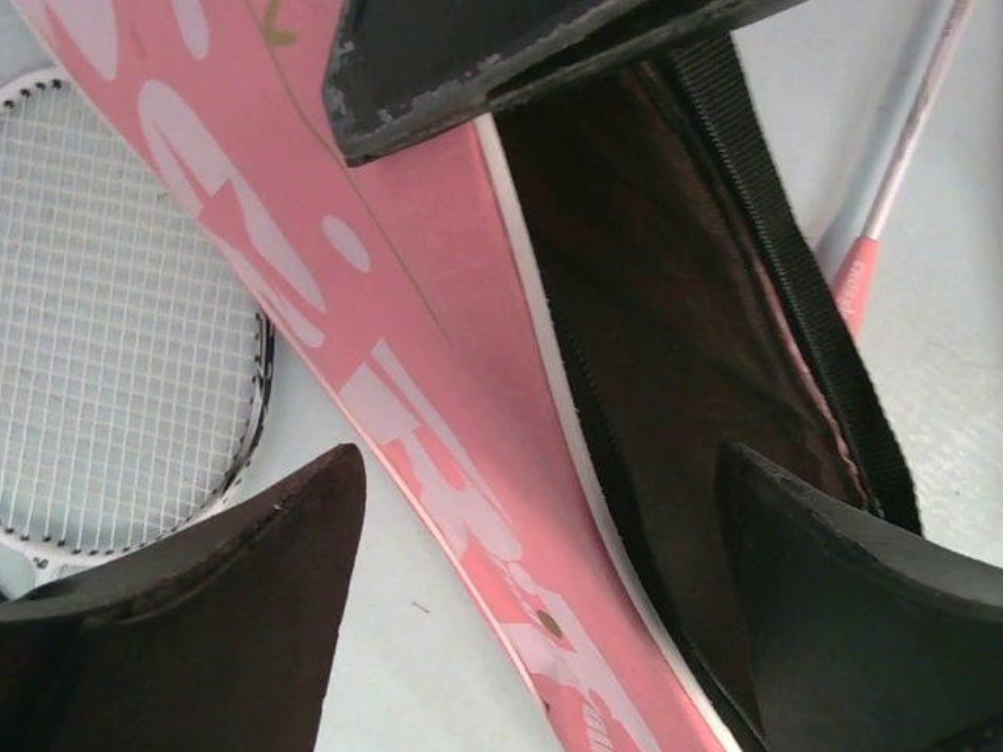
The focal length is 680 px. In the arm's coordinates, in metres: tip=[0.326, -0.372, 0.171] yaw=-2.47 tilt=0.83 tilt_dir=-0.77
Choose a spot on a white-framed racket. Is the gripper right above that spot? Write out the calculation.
White-framed racket: at (85, 332)
Going straight down, the gripper lands at: (589, 396)
Error right in the image ≈ -0.252 m
Error up in the image ≈ 0.029 m
Image right, in the arm's axes = (cos(yaw), sin(yaw)) = (cos(-2.47), sin(-2.47)) = (-0.783, -0.622)
Image up, in the arm's axes = (-sin(yaw), cos(yaw)) = (0.622, -0.783)
Move = error right × image right + error up × image up = -0.252 × (-0.783, -0.622) + 0.029 × (0.622, -0.783) = (0.215, 0.134) m
New position = tip + move = (0.326, -0.372) + (0.215, 0.134) = (0.541, -0.238) m
Length of the move = √(0.215² + 0.134²) = 0.253 m
Lined up (within 0.02 m)? 0.253 ≥ 0.02, so no
